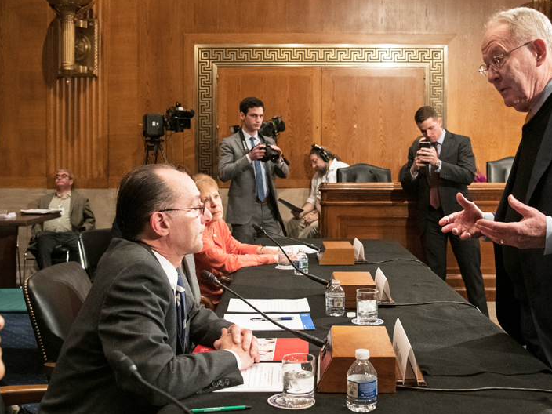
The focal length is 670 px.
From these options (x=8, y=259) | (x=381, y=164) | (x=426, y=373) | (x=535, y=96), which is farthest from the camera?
(x=381, y=164)

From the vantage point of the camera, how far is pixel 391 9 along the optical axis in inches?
288

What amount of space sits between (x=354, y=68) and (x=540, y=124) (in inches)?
215

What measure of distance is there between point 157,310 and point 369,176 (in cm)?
522

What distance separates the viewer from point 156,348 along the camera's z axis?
1.46 m

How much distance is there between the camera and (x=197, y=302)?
2.42 metres

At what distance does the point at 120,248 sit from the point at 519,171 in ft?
4.09

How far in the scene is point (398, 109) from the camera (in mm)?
7283

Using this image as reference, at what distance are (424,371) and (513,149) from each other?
20.5ft

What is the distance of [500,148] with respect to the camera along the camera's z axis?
23.9 ft

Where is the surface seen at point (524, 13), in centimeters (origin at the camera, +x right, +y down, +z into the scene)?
(75, -58, 200)

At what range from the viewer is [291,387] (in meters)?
1.42

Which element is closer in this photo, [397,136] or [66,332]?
[66,332]

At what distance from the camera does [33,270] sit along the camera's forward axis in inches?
292

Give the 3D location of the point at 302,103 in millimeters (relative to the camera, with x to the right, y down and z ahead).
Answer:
(289, -1124, 7309)

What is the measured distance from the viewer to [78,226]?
22.5 feet

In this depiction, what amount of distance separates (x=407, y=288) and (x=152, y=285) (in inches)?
53.9

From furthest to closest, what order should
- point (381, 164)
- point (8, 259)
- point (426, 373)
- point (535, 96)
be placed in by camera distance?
1. point (381, 164)
2. point (8, 259)
3. point (535, 96)
4. point (426, 373)

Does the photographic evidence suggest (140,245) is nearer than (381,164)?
Yes

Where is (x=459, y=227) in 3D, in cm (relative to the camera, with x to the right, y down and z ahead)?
(56, 6, 203)

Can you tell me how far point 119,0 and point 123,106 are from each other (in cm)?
114

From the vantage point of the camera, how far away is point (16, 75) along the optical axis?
7.42m
